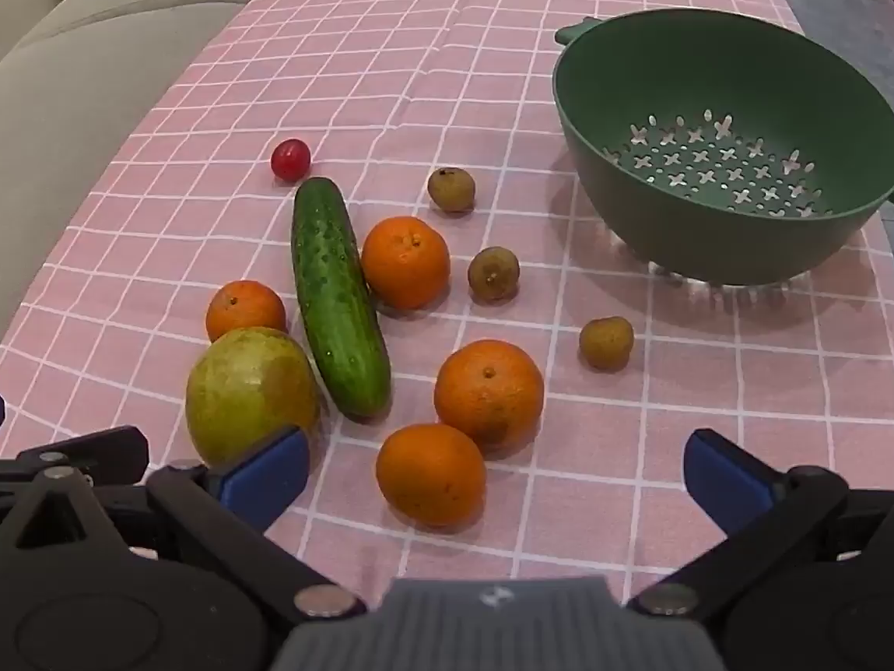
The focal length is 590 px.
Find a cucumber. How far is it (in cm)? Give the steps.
Pixel: (335, 305)
Edges: (300, 309), (367, 290)
Size in the image = √((367 − 300)² + (309 − 290)²) = 70 px
Actual size ≈ 3.5 cm
Depth = focal length × actual size ÷ size in the image = 590 × 3.5 ÷ 70 = 29.5 cm
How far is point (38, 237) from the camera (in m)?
0.408
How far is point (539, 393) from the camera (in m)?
0.248
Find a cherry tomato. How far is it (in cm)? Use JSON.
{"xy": [292, 157], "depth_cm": 37.4}
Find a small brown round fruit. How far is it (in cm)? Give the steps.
Pixel: (608, 340)
Edges: (580, 344), (633, 344)
Size in the image = 633 − 580 = 53 px
Actual size ≈ 2.5 cm
Depth = focal length × actual size ÷ size in the image = 590 × 2.5 ÷ 53 = 27.8 cm
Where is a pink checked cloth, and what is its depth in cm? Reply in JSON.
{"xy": [400, 45], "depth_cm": 49.0}
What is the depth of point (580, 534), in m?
0.234
